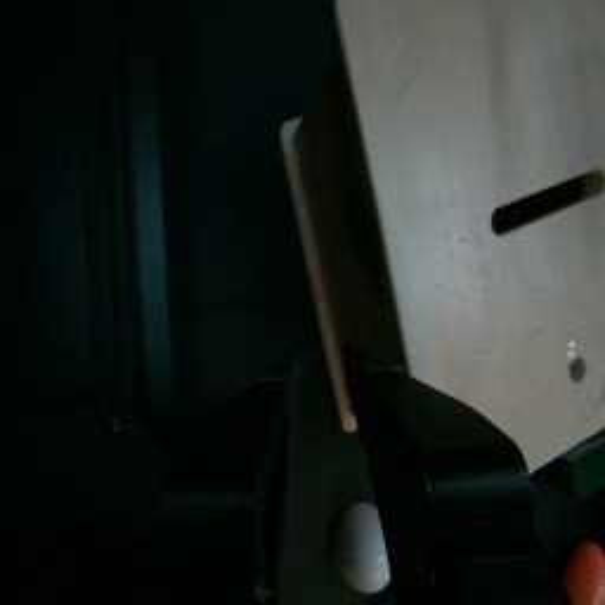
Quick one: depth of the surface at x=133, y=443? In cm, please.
The depth is 19.0 cm.
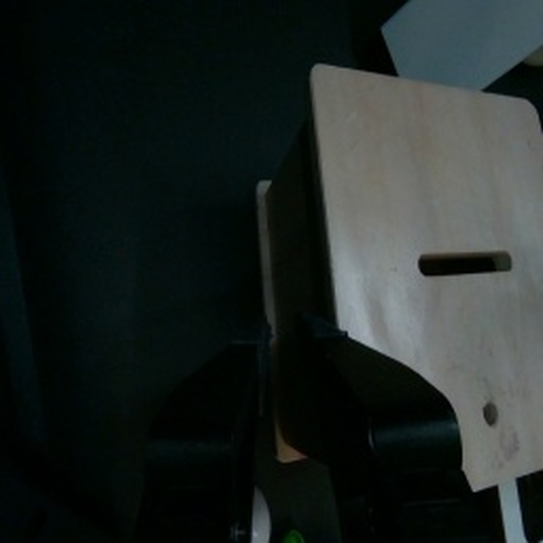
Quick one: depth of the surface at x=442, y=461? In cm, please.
The depth is 6.9 cm.
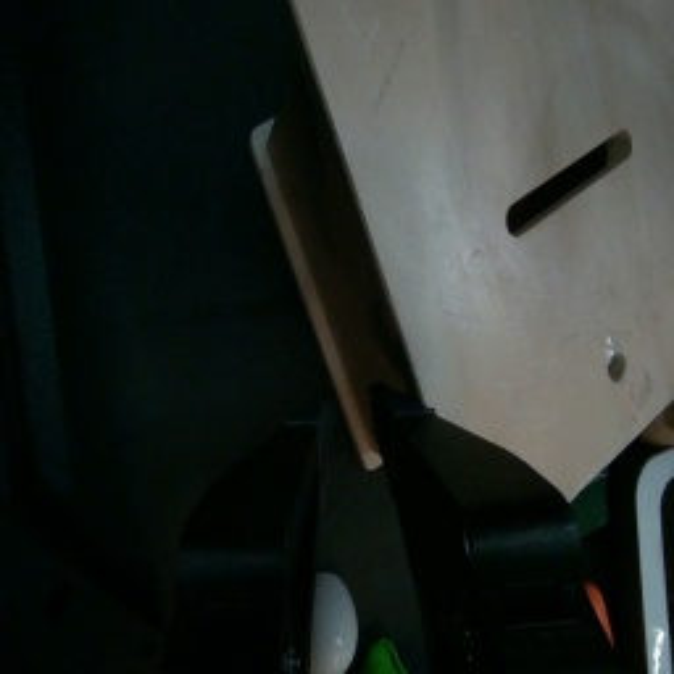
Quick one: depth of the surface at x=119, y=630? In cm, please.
The depth is 17.8 cm.
